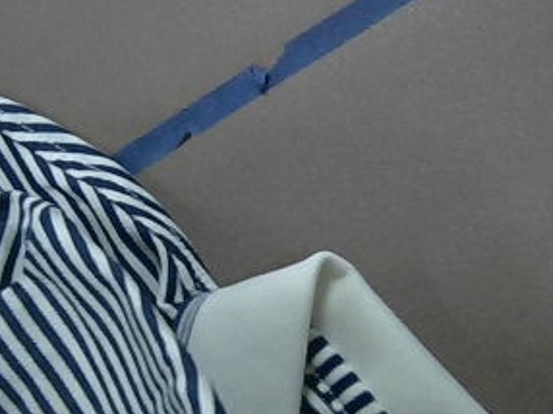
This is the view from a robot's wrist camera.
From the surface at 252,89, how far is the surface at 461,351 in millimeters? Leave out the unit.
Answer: 98
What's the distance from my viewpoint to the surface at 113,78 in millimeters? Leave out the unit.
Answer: 281
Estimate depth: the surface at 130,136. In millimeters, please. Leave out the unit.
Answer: 275
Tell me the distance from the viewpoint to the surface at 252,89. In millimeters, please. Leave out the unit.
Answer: 269
